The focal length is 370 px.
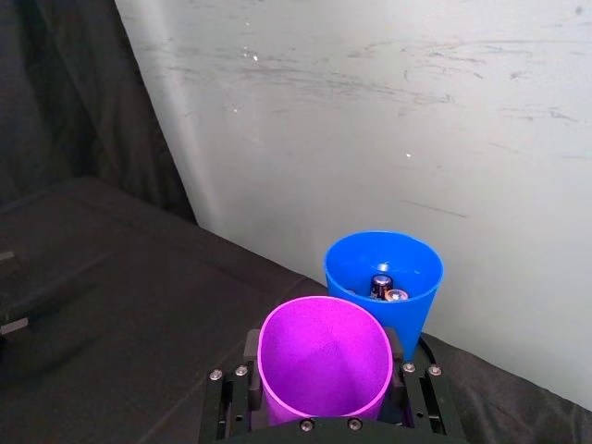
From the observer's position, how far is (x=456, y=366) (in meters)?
0.332

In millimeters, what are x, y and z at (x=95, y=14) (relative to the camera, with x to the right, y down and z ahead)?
(-395, -413, 714)

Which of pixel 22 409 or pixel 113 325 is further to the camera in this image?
pixel 113 325

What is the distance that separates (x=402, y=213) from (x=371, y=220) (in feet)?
0.249

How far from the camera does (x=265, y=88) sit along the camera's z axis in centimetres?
72.7

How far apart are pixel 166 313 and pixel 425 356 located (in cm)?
29.6

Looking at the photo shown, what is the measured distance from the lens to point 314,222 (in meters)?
0.841

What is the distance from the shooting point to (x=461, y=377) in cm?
32.1

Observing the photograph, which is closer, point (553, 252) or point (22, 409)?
point (22, 409)

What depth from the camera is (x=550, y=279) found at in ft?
1.857

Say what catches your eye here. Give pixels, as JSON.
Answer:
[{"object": "blue cup", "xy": [385, 282]}, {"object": "purple cup", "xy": [325, 370]}]

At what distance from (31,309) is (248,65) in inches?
21.86

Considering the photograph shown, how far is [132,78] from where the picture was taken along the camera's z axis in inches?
30.99

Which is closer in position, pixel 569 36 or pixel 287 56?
pixel 569 36

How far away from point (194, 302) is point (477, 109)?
458 mm

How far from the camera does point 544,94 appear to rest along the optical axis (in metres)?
0.450

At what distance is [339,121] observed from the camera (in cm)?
65.9

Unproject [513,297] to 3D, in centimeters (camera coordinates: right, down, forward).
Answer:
(37.7, 12.9, 62.3)
